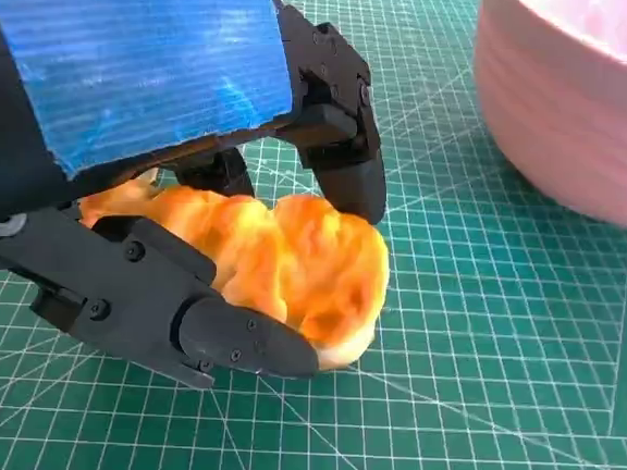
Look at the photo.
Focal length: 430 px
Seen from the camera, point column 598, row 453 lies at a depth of 6.1 in.
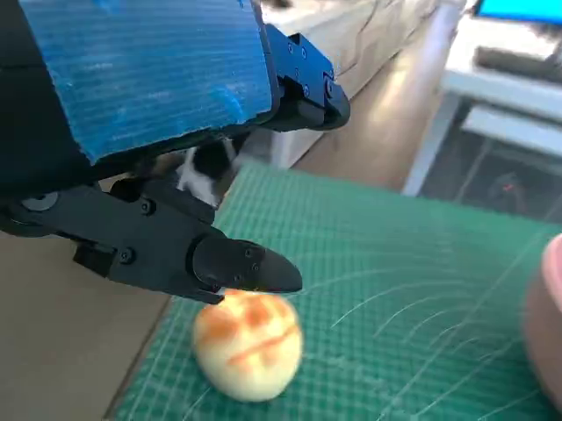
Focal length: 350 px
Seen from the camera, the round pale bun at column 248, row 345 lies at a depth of 8.1 in.
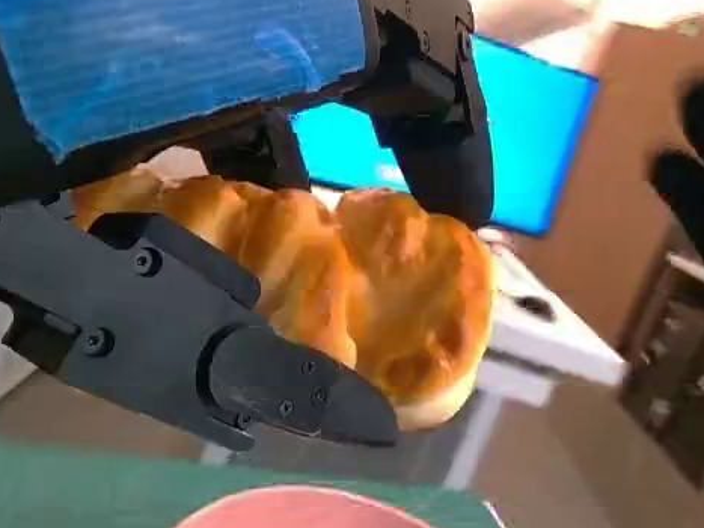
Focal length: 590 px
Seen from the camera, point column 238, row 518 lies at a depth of 12.4 in.
